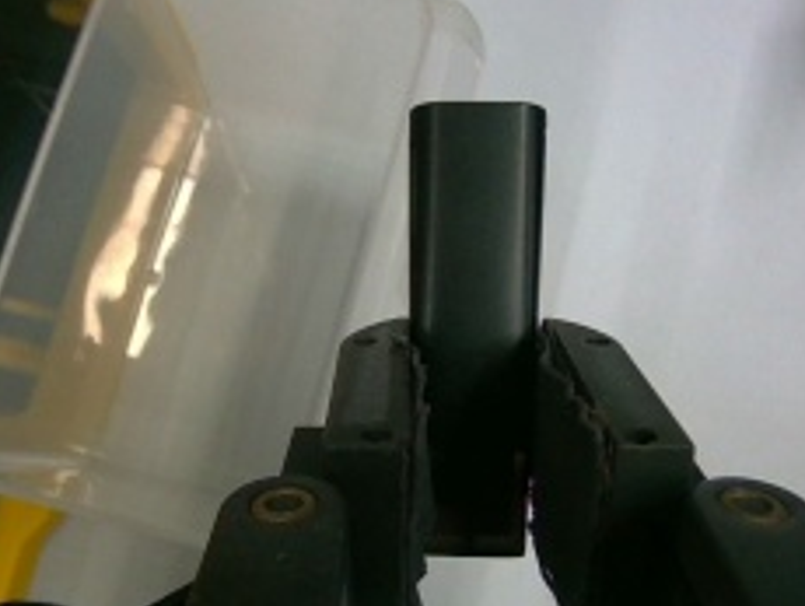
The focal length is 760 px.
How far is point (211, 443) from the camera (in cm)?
24.2
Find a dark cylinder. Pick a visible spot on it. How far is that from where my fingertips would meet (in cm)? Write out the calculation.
Where the fingertips would meet: pixel (467, 411), depth ≈ 11.4 cm
Dark cylinder: pixel (477, 141), depth ≈ 8.9 cm
Forward = object depth − fingertip depth = 8.9 − 11.4 = -2.5 cm
Right of the fingertips ≈ -0.1 cm
Down from the fingertips ≈ -3.3 cm
Total distance = √(forward² + right² + down²) = √((-2.5)² + (-0.1)² + (-3.3)²) = 4.1 cm
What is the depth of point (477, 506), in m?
0.093
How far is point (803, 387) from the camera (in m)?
0.245
